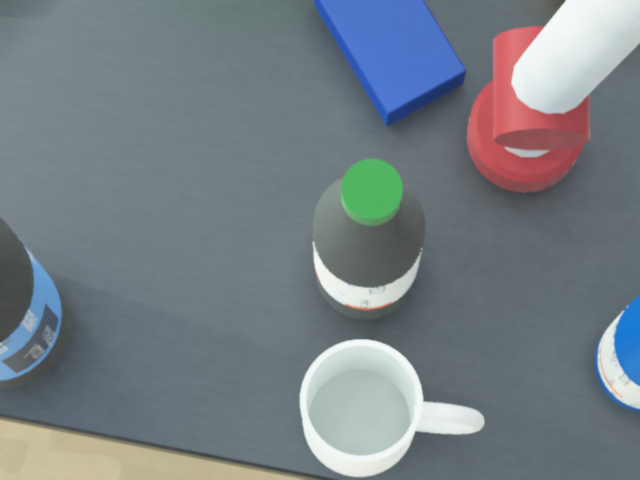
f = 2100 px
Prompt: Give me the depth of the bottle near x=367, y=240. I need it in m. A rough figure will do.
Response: 1.1 m

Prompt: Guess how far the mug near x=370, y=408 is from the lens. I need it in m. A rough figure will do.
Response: 1.2 m

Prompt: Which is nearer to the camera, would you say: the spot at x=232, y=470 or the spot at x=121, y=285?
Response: the spot at x=121, y=285

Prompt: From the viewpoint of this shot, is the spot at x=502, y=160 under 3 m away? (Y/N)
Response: Y

